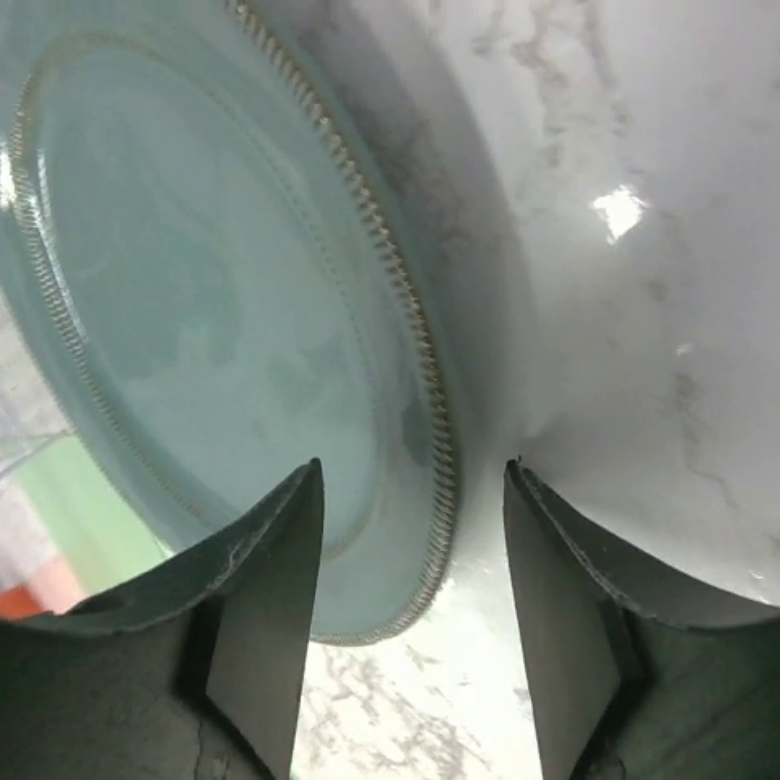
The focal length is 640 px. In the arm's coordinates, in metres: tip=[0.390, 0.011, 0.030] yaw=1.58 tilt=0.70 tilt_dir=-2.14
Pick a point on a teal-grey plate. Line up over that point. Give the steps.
Teal-grey plate: pixel (202, 251)
Going straight down, the gripper lands at: (414, 478)
Error right in the picture: about -0.081 m
Error up in the picture: about 0.039 m
Picture right, in the arm's axes = (cos(yaw), sin(yaw)) = (cos(1.58), sin(1.58)) = (-0.009, 1.000)
Picture up, in the arm's axes = (-sin(yaw), cos(yaw)) = (-1.000, -0.009)
Move = error right * picture right + error up * picture up = -0.081 * (-0.009, 1.000) + 0.039 * (-1.000, -0.009) = (-0.038, -0.081) m
Target = tip + move = (0.390, 0.011) + (-0.038, -0.081) = (0.352, -0.070) m
Length of the move = sqrt((-0.038)^2 + (-0.081)^2) = 0.089 m
Lined up to begin with (within 0.02 m)? 0.089 >= 0.02, so no
